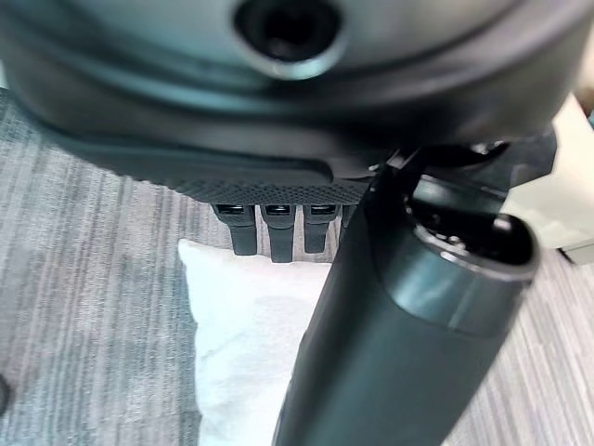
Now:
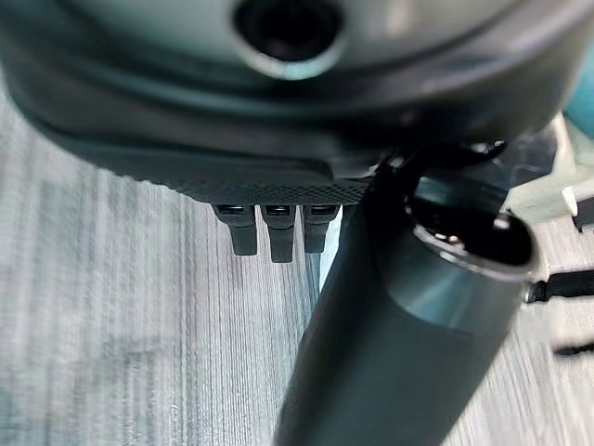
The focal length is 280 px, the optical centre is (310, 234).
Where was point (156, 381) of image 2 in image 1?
[202, 434]
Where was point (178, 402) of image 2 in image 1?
out of view
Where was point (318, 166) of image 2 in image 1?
on the gripper
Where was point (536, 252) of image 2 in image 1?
on the gripper
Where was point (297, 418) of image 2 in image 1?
on the gripper
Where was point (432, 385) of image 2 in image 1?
on the gripper
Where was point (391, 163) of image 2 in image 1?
on the gripper
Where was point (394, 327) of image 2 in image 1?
on the gripper
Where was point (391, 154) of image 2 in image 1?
on the gripper
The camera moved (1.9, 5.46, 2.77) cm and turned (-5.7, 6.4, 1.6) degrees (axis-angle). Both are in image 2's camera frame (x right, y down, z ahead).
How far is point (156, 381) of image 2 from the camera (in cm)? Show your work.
In image 1: (202, 434)
Lens distortion: small
With the camera's turn undone = (202, 434) rotated by (5.7, -6.4, -1.6) degrees = (178, 406)
Parallax in y = 406 − 381 = 25 px
Pixels from centre = 406 − 234 = 172 px
Depth = (focal length × move down − pixels from centre × move ahead) ÷ parallax = (280 × 5.46 − 172 × 2.77) ÷ 25 = (1528.8 − 476.44) ÷ 25 = 1052.36 ÷ 25 = 42.1 cm
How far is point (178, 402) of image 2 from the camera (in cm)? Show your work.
In image 1: out of view, so can't triangulate
Estimated depth ≈ 42.9 cm
